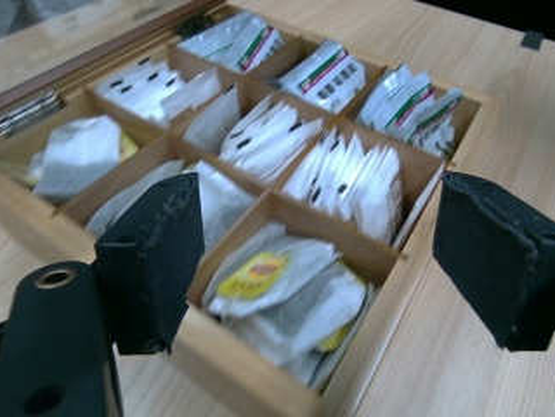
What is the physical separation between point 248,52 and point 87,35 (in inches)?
3.95

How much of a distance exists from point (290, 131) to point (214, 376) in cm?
13.3

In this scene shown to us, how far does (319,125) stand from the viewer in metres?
0.219

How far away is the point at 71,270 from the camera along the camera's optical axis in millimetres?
73

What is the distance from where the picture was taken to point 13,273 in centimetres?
23.6

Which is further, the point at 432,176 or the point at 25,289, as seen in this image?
the point at 432,176

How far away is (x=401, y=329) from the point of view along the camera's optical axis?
0.709 ft

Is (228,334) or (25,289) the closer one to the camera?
(25,289)

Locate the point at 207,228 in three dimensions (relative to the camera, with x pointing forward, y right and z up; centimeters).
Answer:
(18.7, -3.4, -1.0)

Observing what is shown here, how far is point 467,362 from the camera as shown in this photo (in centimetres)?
20.5

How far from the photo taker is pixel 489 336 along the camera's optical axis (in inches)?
8.43

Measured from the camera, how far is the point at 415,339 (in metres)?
0.212

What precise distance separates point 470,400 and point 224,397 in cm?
12.9

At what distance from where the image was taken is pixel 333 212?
183 mm

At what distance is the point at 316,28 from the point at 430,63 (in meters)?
0.140

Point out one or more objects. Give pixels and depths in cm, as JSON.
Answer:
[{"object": "yellow-labelled tea bag", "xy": [262, 277], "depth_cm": 15.9}]

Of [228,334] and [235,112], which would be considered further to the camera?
[235,112]

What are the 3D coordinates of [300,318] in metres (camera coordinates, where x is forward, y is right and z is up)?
(0.158, 0.010, -0.046)
